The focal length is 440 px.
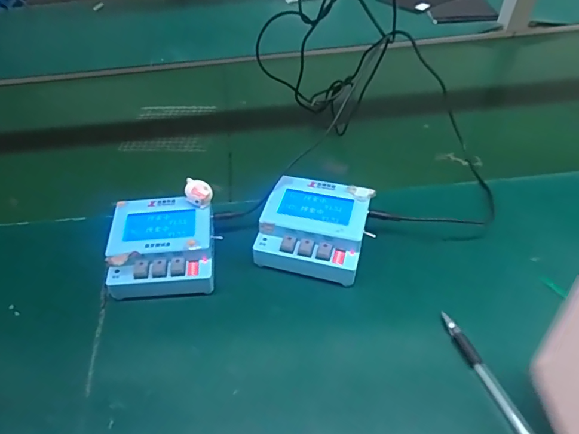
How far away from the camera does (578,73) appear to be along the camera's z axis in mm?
902

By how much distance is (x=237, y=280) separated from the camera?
44.4 centimetres

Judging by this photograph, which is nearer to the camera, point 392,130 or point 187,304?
point 187,304

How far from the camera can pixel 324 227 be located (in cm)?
43.6

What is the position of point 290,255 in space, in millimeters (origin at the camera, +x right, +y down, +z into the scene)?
(-1, 38, 435)

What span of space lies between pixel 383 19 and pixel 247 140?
1.569 feet

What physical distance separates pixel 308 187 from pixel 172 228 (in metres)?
0.148

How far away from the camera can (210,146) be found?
0.625 meters

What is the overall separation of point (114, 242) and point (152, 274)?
5.1 cm

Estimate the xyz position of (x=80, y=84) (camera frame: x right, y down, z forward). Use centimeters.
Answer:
(-47.0, -29.8, 94.4)

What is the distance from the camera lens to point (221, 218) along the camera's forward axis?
471 mm

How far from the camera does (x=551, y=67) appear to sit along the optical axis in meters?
0.906

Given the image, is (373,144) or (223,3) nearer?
(373,144)

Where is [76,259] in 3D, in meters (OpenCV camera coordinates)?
(-0.262, 0.053, 0.518)

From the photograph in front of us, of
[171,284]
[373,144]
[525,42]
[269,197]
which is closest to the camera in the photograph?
[171,284]

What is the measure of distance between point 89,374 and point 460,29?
2.878ft

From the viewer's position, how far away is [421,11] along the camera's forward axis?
94.9cm

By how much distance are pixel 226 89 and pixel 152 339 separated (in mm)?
492

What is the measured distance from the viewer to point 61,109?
0.992 meters

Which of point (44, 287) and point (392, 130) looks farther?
point (392, 130)

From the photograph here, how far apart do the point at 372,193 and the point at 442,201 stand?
0.370ft

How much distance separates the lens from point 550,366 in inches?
13.10

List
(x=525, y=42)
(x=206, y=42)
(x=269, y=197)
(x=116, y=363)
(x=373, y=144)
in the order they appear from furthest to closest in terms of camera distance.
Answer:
(x=206, y=42), (x=525, y=42), (x=373, y=144), (x=269, y=197), (x=116, y=363)
